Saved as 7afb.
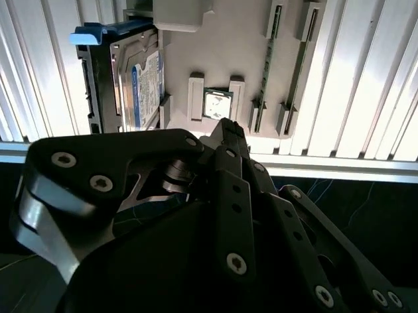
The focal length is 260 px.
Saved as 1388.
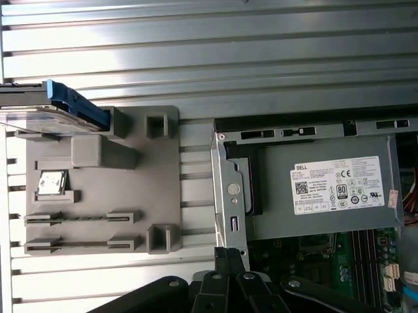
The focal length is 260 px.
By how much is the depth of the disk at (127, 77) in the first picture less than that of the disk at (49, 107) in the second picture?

0.038 meters

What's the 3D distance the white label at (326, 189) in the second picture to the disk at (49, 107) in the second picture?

0.251 meters

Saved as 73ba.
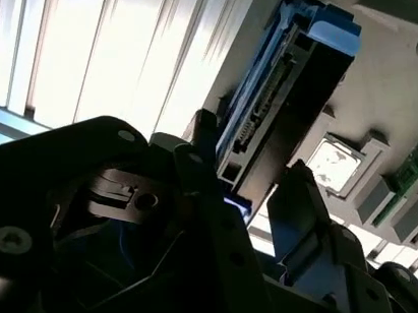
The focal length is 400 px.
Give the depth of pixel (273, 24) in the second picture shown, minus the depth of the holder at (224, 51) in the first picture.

0.090 meters

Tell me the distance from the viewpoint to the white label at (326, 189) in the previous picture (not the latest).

0.217 meters

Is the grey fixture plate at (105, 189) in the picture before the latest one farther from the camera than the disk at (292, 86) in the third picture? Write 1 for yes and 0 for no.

1

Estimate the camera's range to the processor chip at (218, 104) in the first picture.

0.319 meters

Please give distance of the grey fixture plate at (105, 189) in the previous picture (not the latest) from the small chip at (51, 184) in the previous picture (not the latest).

0.072 meters

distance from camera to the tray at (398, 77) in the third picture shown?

0.280 meters

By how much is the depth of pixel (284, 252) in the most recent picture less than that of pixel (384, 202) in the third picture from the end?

1.343 meters

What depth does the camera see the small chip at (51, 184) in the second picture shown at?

0.355 meters

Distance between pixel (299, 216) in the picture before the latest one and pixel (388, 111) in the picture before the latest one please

0.113 meters

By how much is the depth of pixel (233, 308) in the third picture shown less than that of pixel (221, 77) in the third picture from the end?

0.243 meters

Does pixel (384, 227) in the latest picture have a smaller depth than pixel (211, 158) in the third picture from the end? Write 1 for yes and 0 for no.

0

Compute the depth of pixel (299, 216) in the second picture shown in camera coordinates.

0.216 meters

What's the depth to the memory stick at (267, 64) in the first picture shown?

0.284 meters

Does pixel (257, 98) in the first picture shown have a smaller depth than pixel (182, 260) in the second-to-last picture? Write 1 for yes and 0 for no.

1

